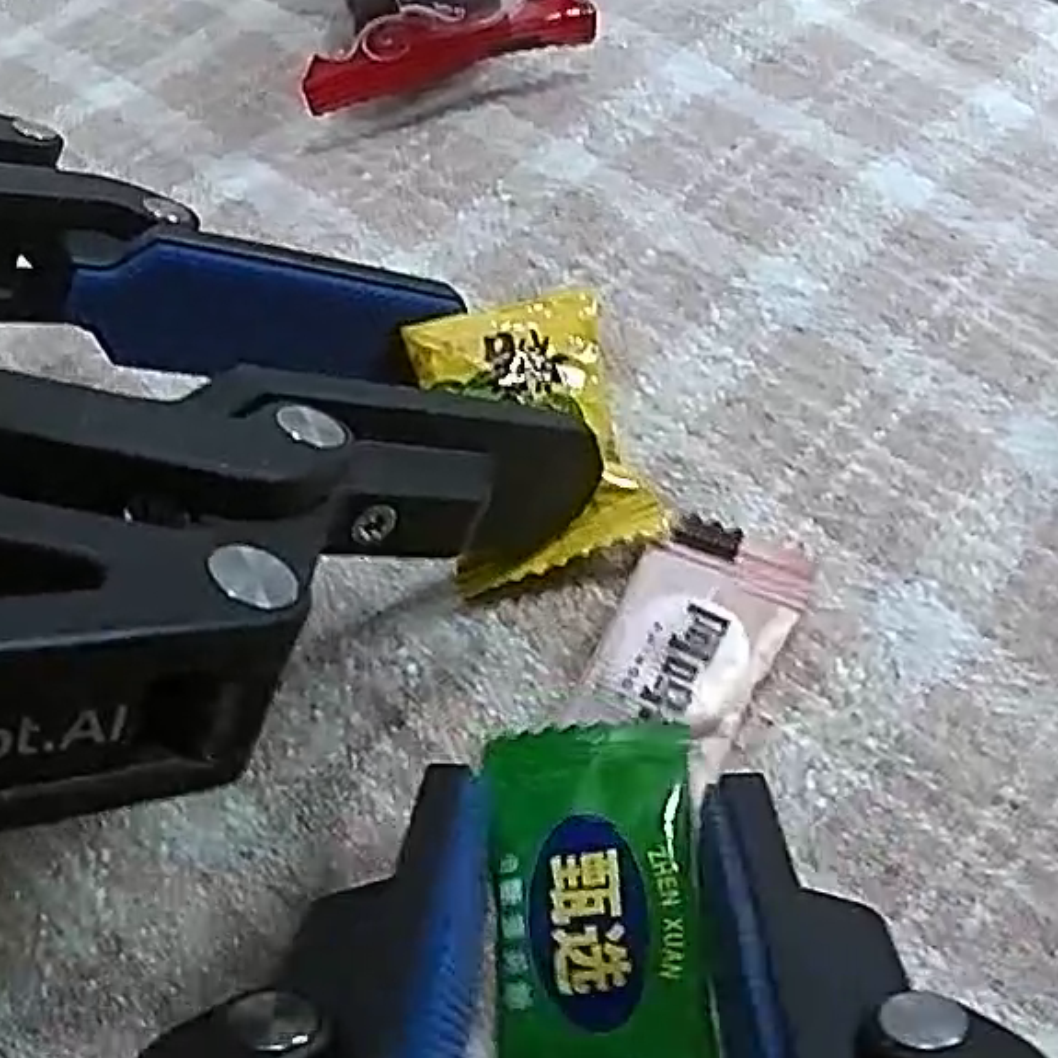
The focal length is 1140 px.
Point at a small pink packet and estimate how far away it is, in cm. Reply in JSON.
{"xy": [711, 613], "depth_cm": 13.7}
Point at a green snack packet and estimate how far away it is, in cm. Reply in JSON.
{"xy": [608, 1022], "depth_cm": 10.7}
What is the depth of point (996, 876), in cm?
12.0
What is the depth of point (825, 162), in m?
0.192
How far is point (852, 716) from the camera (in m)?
0.133
